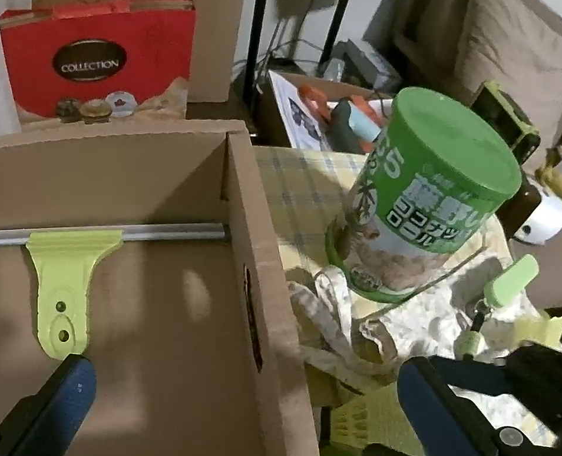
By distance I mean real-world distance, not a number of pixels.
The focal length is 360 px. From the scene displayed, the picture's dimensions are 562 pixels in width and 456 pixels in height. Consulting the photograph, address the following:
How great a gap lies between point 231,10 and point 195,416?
0.608 metres

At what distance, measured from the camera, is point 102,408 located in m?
0.184

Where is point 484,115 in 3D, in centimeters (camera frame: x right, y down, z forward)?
(39.2, -21.9, 59.3)

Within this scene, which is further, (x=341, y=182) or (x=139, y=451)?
(x=341, y=182)

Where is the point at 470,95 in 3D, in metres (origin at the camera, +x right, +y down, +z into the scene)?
(0.469, -0.329, 0.761)

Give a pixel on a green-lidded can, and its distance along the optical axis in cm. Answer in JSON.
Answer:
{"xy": [425, 193], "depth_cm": 20.3}

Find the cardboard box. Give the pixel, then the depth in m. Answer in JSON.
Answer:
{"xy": [248, 252], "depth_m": 0.189}

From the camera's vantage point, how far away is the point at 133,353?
211mm

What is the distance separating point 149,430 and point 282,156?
0.921ft

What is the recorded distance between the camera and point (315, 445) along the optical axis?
0.404 feet

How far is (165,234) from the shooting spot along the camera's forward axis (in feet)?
0.860

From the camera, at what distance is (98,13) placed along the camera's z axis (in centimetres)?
40.5

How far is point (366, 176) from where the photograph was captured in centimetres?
24.8

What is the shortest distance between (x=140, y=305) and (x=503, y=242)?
411 millimetres

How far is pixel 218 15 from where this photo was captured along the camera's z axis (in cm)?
54.7

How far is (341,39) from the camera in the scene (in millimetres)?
1037

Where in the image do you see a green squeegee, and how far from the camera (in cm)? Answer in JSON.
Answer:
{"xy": [66, 280], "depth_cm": 20.4}

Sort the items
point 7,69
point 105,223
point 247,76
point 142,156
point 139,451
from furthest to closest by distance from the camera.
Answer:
point 247,76
point 7,69
point 105,223
point 142,156
point 139,451

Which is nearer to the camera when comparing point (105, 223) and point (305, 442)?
point (305, 442)

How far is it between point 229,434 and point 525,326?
279 mm
